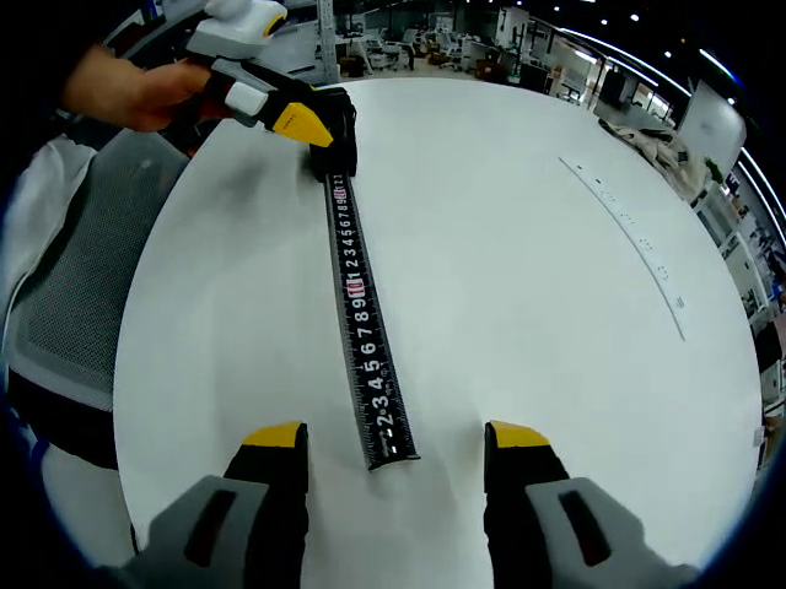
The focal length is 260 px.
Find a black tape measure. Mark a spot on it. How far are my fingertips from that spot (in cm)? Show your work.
Where the fingertips would meet: at (404, 421), depth ≈ 12.5 cm
Black tape measure: at (386, 436), depth ≈ 11.5 cm
Forward = object depth − fingertip depth = 11.5 − 12.5 = -1.0 cm
Right of the fingertips ≈ -0.9 cm
Down from the fingertips ≈ 0.3 cm
Total distance = √(forward² + right² + down²) = √((-1.0)² + (-0.9)² + 0.3²) = 1.4 cm
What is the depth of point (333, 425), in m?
0.130
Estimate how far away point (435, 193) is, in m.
0.220
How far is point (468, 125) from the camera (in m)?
0.306
